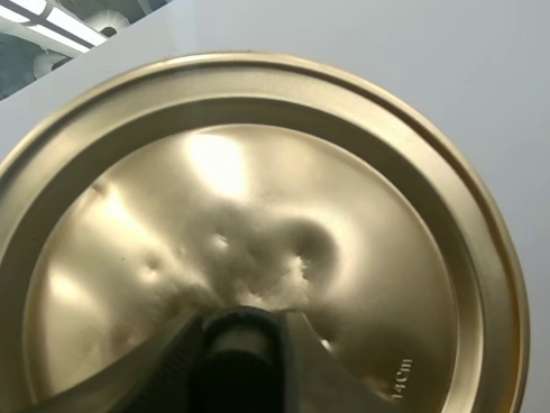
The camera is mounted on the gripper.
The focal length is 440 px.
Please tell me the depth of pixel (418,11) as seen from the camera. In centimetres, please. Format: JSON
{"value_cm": 39.9}
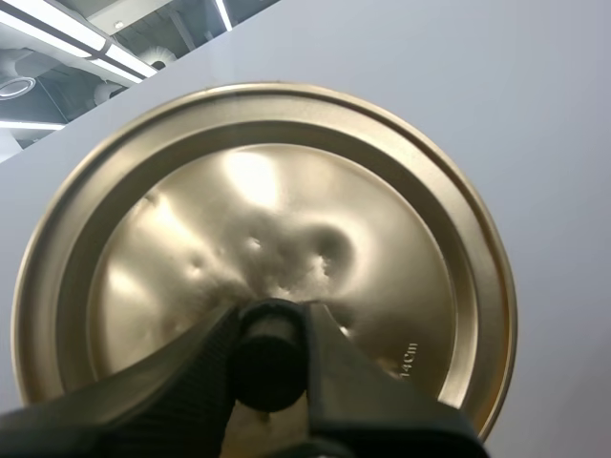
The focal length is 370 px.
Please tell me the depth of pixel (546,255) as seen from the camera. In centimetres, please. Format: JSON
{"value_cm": 39.9}
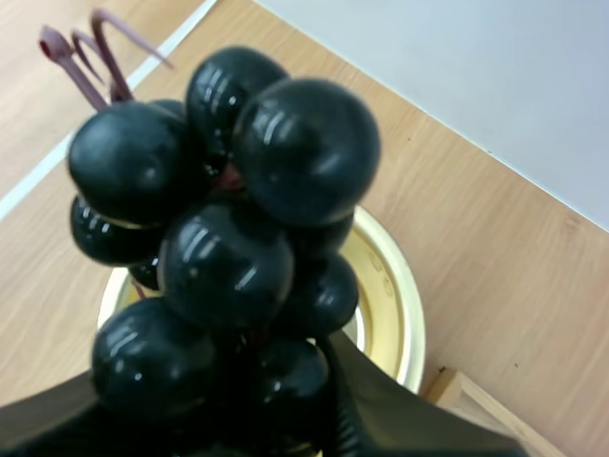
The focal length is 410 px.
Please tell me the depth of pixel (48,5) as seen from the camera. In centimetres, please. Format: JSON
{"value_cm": 34.4}
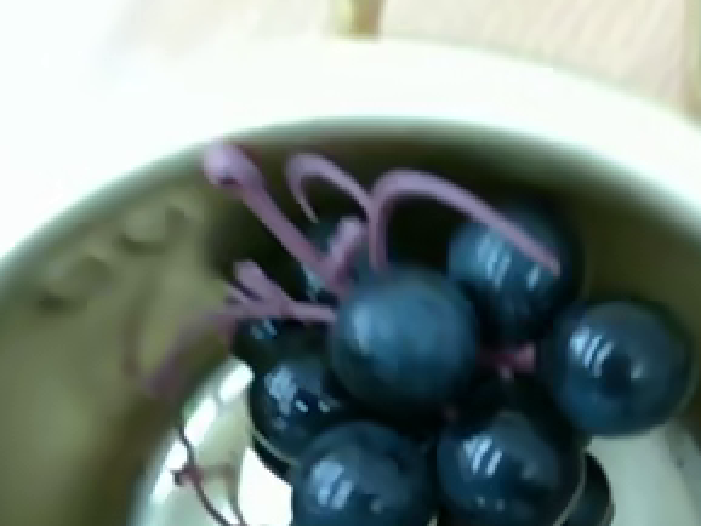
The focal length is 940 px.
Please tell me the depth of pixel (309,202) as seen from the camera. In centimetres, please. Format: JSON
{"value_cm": 11.4}
